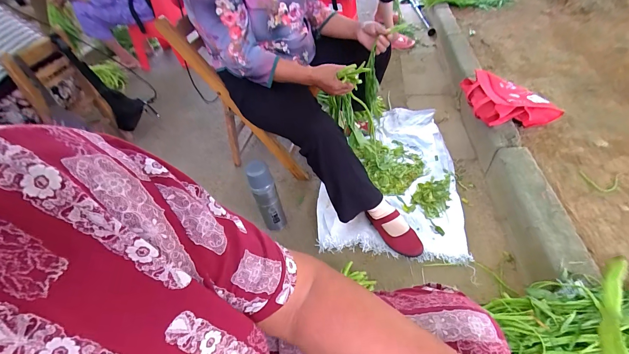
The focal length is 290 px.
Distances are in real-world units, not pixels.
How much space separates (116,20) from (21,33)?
3.631ft

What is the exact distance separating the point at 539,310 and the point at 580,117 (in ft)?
3.006

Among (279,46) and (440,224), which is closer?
(279,46)

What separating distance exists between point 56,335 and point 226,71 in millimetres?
842

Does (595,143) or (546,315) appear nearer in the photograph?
(546,315)

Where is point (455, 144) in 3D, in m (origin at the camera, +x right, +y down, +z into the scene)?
(0.687, -0.157, 1.415)

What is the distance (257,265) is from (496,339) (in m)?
0.269

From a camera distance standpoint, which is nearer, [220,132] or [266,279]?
[266,279]

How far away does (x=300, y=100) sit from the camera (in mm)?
830

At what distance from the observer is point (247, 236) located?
272mm

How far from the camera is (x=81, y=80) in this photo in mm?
1231

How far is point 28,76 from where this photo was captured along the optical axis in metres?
1.012

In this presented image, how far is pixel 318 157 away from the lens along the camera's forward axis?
0.833 m

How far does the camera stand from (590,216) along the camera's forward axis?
0.828 meters

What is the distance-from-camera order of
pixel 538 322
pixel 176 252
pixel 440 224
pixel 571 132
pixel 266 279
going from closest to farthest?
pixel 176 252 → pixel 266 279 → pixel 538 322 → pixel 440 224 → pixel 571 132

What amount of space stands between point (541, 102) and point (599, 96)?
1.403 ft

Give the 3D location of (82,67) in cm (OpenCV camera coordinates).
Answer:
(-97.7, -46.2, 121.8)

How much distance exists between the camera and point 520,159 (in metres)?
0.955

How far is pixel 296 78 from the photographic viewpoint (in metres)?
0.789

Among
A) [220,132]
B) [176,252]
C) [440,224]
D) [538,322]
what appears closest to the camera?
[176,252]

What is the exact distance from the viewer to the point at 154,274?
19.3cm

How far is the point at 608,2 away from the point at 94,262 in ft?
9.713

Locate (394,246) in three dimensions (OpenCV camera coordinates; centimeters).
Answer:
(25.3, 21.8, 91.2)
